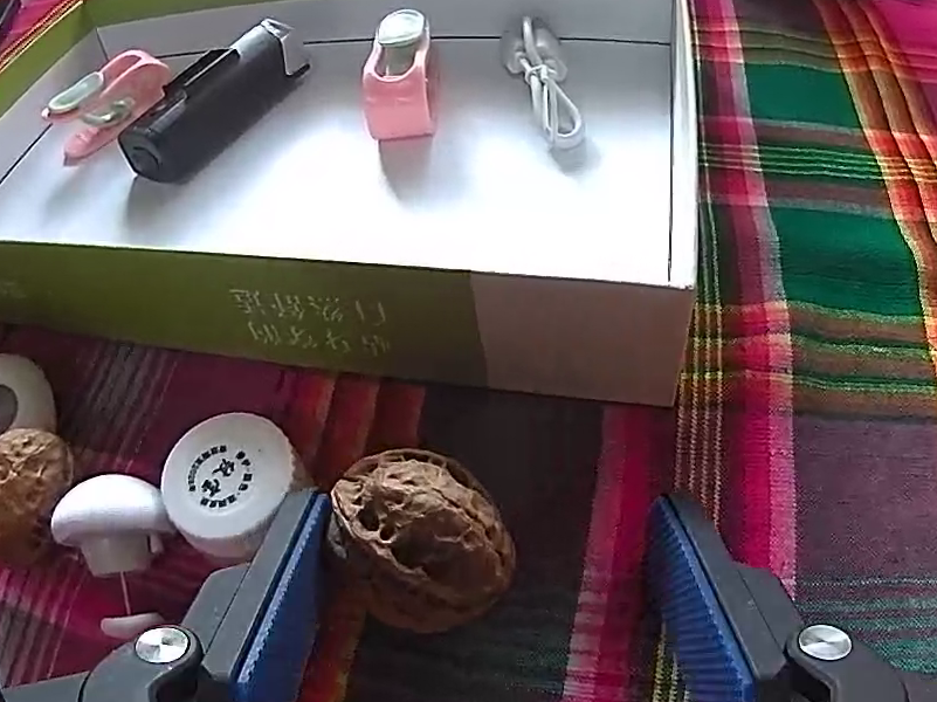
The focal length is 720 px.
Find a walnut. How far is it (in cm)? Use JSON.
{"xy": [420, 537], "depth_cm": 10.8}
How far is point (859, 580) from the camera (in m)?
0.11
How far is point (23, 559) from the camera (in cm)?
11.6
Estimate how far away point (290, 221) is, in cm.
18.9
